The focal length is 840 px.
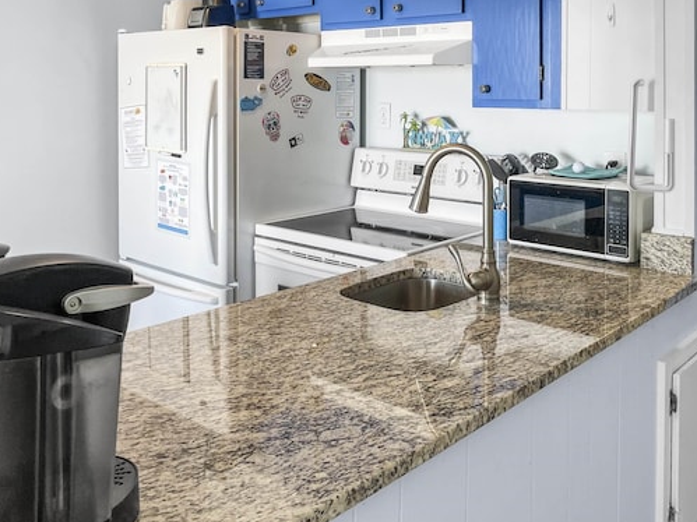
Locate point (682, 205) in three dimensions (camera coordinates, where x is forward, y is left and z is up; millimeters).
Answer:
(2350, -938, 155)

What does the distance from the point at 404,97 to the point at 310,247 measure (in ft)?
2.88

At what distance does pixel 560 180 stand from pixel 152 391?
5.03 feet

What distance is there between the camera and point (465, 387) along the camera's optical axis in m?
1.49

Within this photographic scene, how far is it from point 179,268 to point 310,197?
629mm

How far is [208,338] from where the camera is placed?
5.91 ft

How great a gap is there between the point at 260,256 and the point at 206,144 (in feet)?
1.59

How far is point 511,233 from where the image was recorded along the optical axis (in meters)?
2.71

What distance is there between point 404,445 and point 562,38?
1813 millimetres

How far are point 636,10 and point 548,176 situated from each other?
1.80 feet

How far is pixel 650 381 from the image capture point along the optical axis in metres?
2.15

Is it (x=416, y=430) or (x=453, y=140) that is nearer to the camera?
(x=416, y=430)

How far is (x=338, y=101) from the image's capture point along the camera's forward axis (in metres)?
3.68

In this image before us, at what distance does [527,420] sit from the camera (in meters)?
1.59

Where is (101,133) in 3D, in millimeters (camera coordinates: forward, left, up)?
(3905, 1133, 586)

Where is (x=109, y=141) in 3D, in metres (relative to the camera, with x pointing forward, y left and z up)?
(3.93, 1.10, 0.55)

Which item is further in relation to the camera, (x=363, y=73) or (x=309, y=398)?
(x=363, y=73)

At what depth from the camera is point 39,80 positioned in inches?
145

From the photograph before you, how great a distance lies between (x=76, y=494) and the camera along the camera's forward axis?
2.78ft

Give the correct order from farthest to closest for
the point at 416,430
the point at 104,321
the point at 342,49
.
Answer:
the point at 342,49 > the point at 416,430 > the point at 104,321

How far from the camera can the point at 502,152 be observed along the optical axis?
3.32 metres

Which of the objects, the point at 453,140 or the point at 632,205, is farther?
the point at 453,140

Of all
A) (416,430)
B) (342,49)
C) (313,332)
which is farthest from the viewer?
(342,49)
